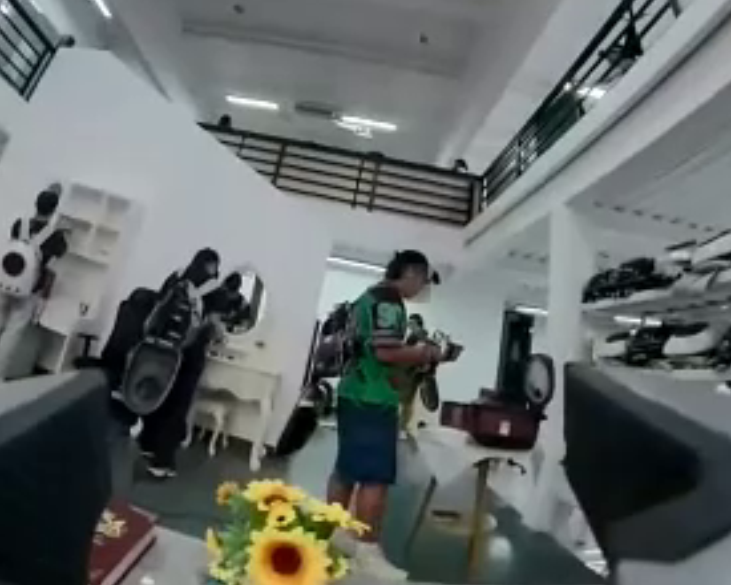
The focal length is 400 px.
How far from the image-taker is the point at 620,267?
7.701 ft

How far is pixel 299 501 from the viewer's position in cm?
55.8

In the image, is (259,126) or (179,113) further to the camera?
(259,126)

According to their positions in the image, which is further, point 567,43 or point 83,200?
point 567,43

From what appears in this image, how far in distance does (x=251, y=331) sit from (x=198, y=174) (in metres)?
1.530

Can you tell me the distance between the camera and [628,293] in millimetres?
2205

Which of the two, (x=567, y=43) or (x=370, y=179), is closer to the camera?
(x=567, y=43)

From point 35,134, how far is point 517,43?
570.1cm

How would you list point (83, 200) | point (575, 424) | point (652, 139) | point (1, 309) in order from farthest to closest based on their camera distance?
point (83, 200), point (1, 309), point (652, 139), point (575, 424)

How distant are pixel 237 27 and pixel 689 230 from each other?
269.41 inches

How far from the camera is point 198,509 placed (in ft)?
7.459

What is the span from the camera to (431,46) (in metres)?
5.364

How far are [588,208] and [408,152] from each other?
14.212 feet

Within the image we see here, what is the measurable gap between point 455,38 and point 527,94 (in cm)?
144.5

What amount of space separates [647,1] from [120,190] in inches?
181.63

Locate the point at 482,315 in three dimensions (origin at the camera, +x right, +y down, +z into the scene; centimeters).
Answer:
(179.9, 38.4, 623.9)

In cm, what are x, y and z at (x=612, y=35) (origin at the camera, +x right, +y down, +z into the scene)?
(212.8, -200.5, 259.6)

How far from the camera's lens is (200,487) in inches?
100.76

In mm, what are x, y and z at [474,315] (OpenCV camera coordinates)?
(1666, 378, 6213)

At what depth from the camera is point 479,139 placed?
5.876m

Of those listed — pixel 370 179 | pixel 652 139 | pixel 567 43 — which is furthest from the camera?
pixel 370 179

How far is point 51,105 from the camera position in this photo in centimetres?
314.4

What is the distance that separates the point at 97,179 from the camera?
323.6 centimetres
